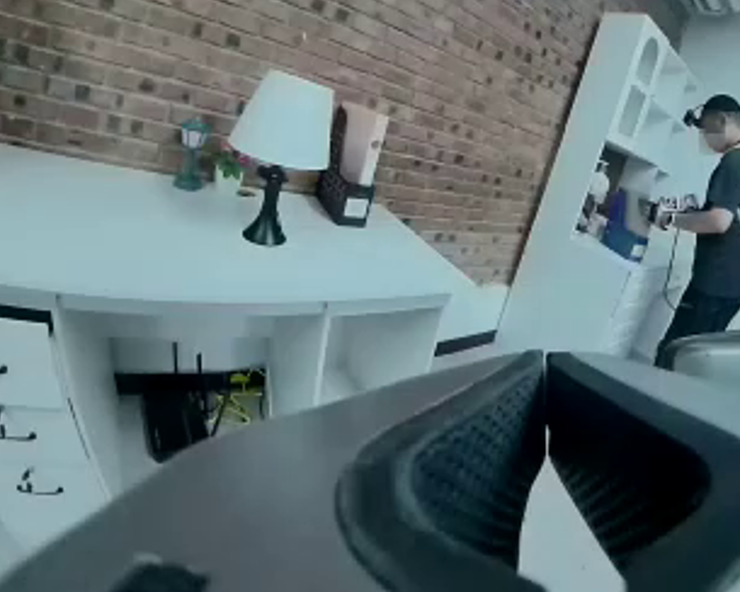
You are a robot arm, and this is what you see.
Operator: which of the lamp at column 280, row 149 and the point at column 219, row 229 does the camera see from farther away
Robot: the point at column 219, row 229
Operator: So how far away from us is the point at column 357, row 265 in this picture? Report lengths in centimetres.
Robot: approximately 89.9 centimetres
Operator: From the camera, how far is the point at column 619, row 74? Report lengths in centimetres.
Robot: approximately 112.4 centimetres
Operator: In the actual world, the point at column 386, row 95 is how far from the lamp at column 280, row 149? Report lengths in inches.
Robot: approximately 24.3 inches
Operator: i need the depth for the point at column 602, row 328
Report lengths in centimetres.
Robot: approximately 141.6 centimetres
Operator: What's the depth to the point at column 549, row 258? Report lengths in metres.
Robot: approximately 1.615 metres
